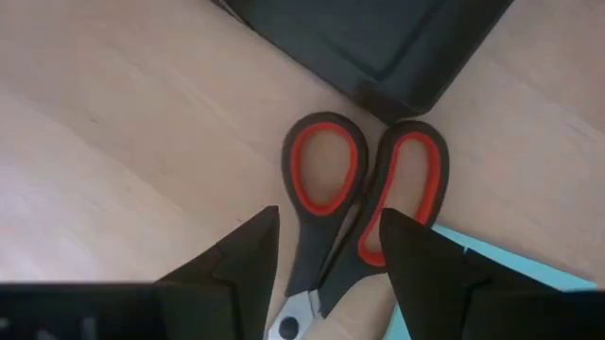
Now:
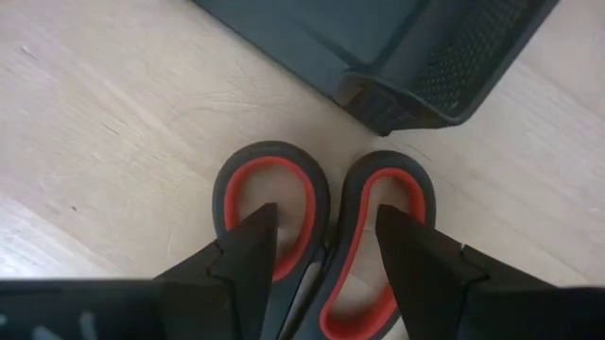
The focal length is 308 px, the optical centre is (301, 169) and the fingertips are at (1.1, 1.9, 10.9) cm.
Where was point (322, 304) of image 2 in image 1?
[359, 237]
